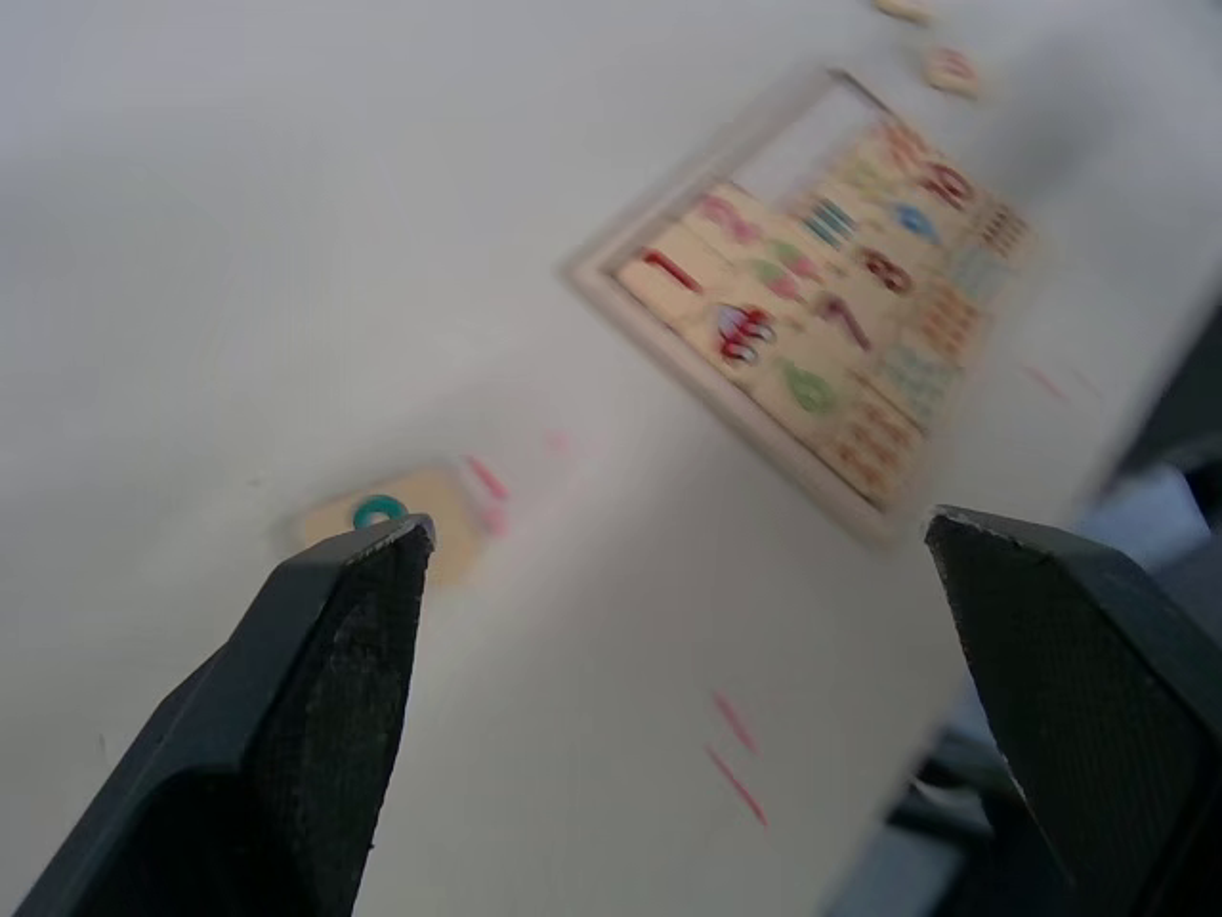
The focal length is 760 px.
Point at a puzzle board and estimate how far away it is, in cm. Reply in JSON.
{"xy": [821, 276], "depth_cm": 26.3}
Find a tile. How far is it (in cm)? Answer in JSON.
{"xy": [676, 272], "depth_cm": 24.2}
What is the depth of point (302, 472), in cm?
17.8
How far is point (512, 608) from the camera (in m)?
0.18
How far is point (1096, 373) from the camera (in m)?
0.30
